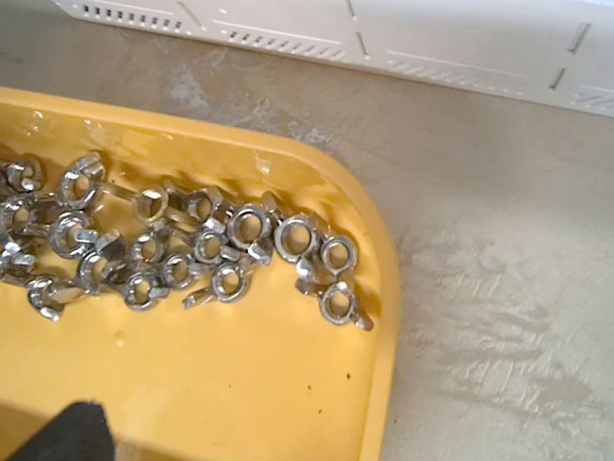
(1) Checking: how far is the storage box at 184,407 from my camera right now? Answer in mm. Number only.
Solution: 260
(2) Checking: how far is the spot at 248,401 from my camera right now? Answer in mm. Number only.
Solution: 254
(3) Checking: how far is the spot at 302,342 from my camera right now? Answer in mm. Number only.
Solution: 251
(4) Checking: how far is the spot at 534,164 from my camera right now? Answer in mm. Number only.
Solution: 234
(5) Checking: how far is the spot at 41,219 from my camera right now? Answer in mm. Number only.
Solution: 275
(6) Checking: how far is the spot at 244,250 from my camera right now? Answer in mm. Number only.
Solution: 252
